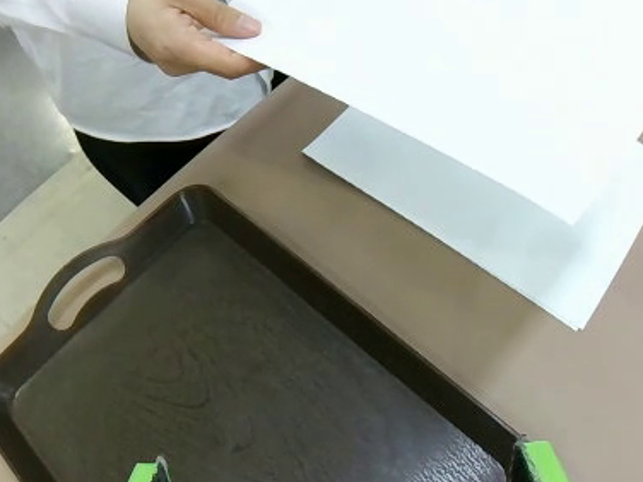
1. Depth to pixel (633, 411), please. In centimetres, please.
approximately 43.3 cm
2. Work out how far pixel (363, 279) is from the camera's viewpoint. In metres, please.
approximately 0.510 m
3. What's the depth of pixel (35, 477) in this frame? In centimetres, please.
approximately 42.9 cm
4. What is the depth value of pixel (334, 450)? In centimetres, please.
approximately 43.7 cm
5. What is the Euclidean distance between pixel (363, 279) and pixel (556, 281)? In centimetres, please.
approximately 16.3 cm
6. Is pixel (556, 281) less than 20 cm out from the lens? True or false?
false
